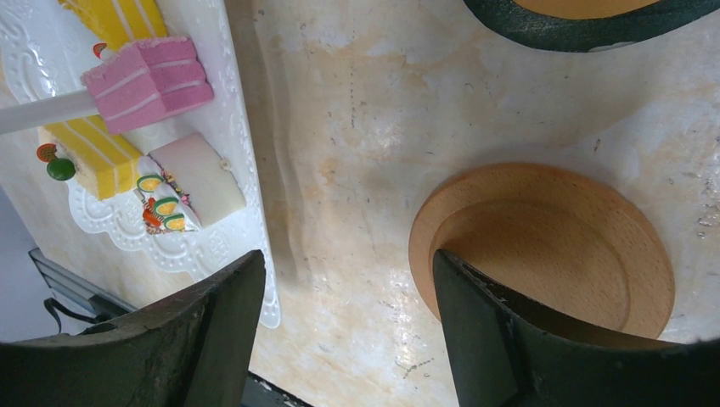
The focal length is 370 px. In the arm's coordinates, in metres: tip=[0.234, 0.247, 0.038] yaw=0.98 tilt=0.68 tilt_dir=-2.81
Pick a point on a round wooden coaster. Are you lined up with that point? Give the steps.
Round wooden coaster: pixel (538, 225)
Spot straight below the gripper: (382, 228)
Error right in the picture ~ 0.063 m
Error up in the picture ~ 0.025 m
Picture right, in the arm's axes = (cos(yaw), sin(yaw)) = (cos(0.98), sin(0.98)) = (0.557, 0.830)
Picture up, in the arm's axes = (-sin(yaw), cos(yaw)) = (-0.830, 0.557)
Move = error right * picture right + error up * picture up = 0.063 * (0.557, 0.830) + 0.025 * (-0.830, 0.557) = (0.014, 0.066) m
Target = tip + move = (0.234, 0.247) + (0.014, 0.066) = (0.248, 0.313) m
Distance to move = sqrt(0.014**2 + 0.066**2) = 0.067 m
Lined up (within 0.02 m)? 0.067 >= 0.02, so no
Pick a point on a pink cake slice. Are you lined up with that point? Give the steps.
Pink cake slice: pixel (149, 85)
Spot straight below the gripper: (382, 228)
Error right in the picture ~ -0.102 m
Error up in the picture ~ 0.059 m
Picture right, in the arm's axes = (cos(yaw), sin(yaw)) = (cos(0.98), sin(0.98)) = (0.557, 0.830)
Picture up, in the arm's axes = (-sin(yaw), cos(yaw)) = (-0.830, 0.557)
Move = error right * picture right + error up * picture up = -0.102 * (0.557, 0.830) + 0.059 * (-0.830, 0.557) = (-0.106, -0.052) m
Target = tip + move = (0.234, 0.247) + (-0.106, -0.052) = (0.128, 0.195) m
Distance to move = sqrt((-0.106)**2 + (-0.052)**2) = 0.118 m
Lined up (within 0.02 m)? 0.118 >= 0.02, so no
